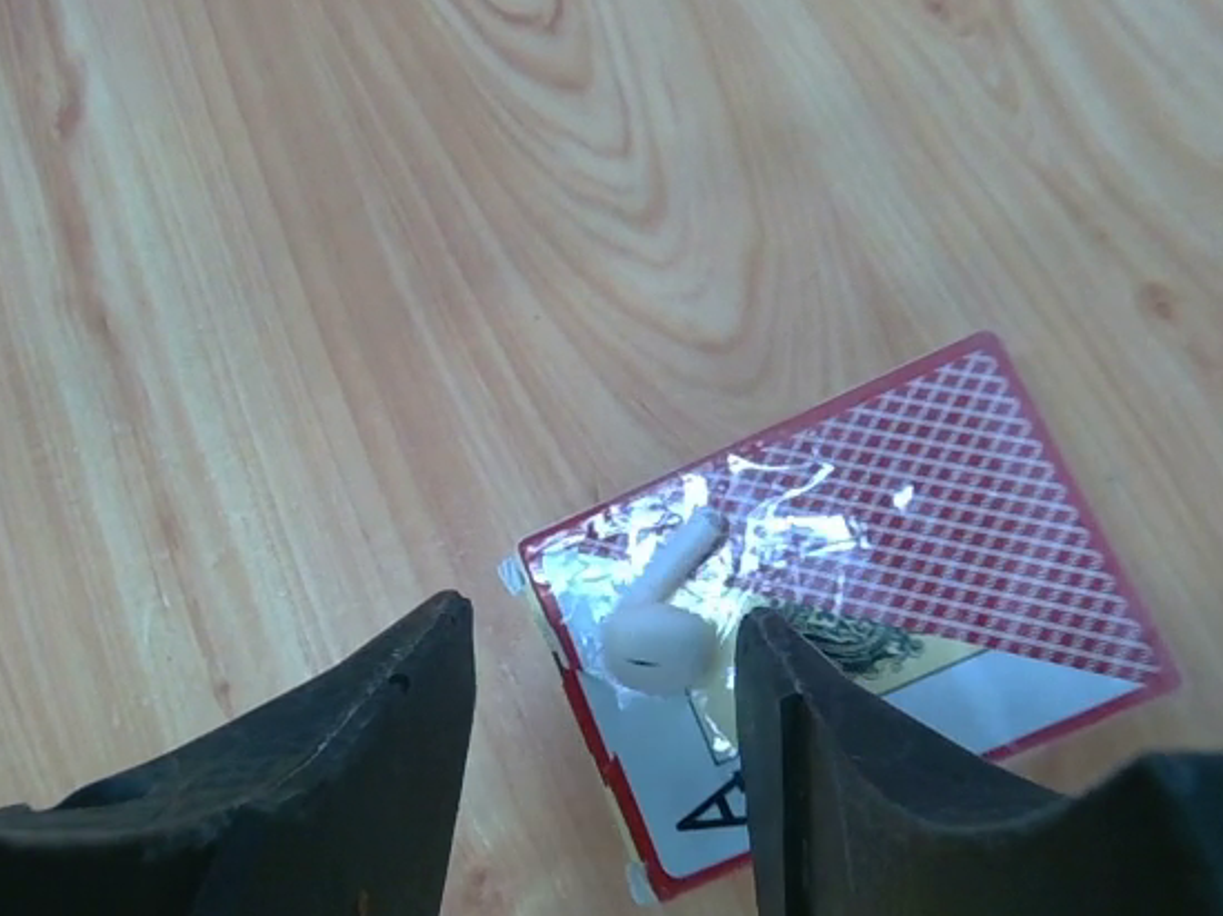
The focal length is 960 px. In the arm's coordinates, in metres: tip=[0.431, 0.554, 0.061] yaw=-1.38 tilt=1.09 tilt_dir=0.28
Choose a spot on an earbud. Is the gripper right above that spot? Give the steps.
Earbud: at (659, 639)
Going straight down, the gripper lands at: (618, 623)
Offset right in the picture ~ 0.006 m
Offset up in the picture ~ -0.003 m
Picture right, in the arm's axes = (cos(yaw), sin(yaw)) = (cos(-1.38), sin(-1.38)) = (0.190, -0.982)
Picture up, in the arm's axes = (-sin(yaw), cos(yaw)) = (0.982, 0.190)
Move = offset right * picture right + offset up * picture up = 0.006 * (0.190, -0.982) + (-0.003) * (0.982, 0.190) = (-0.002, -0.006) m
Goal = tip + move = (0.431, 0.554) + (-0.002, -0.006) = (0.429, 0.548) m
Length of the move = sqrt((-0.002)**2 + (-0.006)**2) = 0.006 m
Lined up (within 0.02 m)? 0.006 < 0.02, so yes
